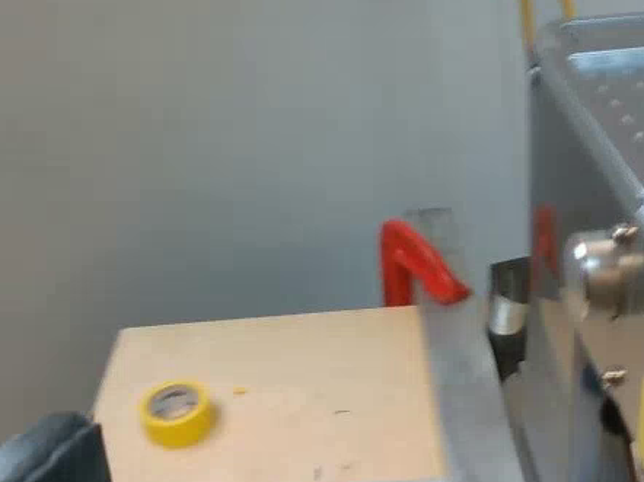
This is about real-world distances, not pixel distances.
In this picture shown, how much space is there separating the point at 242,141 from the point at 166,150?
0.263ft

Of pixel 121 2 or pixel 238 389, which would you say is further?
pixel 121 2

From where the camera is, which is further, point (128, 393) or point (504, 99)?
point (504, 99)

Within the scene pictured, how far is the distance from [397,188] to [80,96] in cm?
33.8

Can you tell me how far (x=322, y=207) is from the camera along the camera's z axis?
976 mm

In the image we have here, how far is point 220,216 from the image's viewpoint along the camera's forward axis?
0.984 metres

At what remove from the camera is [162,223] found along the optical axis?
990 mm

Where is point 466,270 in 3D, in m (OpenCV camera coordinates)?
(0.131, 0.026, 0.792)

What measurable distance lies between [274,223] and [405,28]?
25.8 centimetres

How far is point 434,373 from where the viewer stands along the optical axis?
677mm

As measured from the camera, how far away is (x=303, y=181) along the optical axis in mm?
962

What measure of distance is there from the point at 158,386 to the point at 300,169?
1.032 feet

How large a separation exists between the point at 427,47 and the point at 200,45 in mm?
225

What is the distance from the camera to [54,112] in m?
0.932

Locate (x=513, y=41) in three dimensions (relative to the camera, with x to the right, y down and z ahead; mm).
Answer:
(191, -200, 881)

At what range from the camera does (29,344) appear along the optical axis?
1072mm

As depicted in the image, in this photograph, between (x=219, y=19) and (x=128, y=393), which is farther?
(x=219, y=19)

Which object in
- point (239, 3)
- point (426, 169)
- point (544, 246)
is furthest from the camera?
point (426, 169)

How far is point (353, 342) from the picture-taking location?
2.622 ft

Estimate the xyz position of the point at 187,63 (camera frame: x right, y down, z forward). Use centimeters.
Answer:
(-13.3, -17.7, 90.1)

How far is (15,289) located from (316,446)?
0.499 meters

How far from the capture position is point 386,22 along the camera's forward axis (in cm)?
87.4

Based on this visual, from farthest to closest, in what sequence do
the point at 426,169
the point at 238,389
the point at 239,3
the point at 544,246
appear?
the point at 426,169
the point at 239,3
the point at 238,389
the point at 544,246
